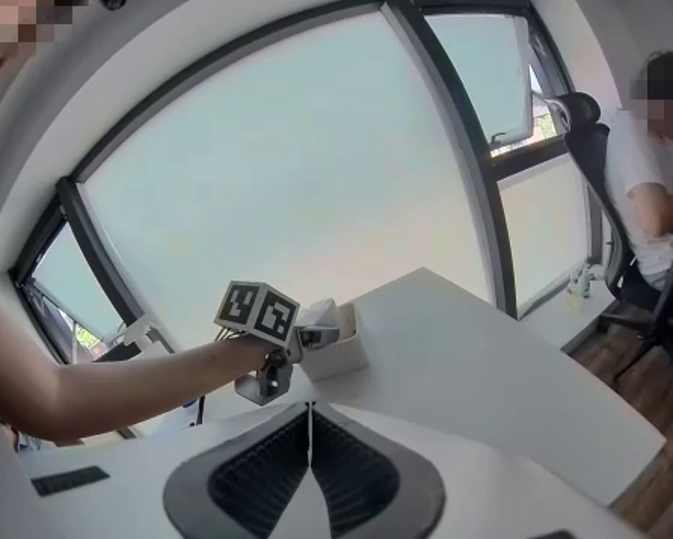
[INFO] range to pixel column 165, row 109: 0.707m.
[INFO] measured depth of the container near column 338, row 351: 0.352m.
